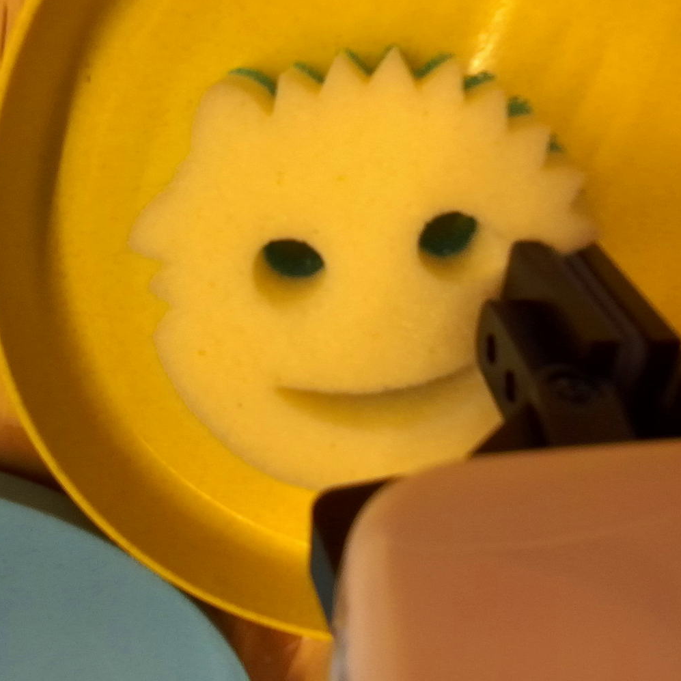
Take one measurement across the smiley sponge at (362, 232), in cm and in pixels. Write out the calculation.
True size ≈ 9.9 cm
Edge pixels: (244, 458), (453, 59)
Size in pixels = √((453 − 244)² + (458 − 59)²) = 450 px
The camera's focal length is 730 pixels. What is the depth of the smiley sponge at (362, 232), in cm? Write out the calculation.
Depth = focal length × true size / size in pixels = 730 × 9.9 / 450 = 16.1 cm
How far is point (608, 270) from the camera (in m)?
0.14
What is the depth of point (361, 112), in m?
0.14
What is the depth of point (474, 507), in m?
0.07
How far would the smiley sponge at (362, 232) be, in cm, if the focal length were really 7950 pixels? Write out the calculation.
Depth = focal length × true size / size in pixels = 7950 × 9.9 / 450 = 174.9 cm
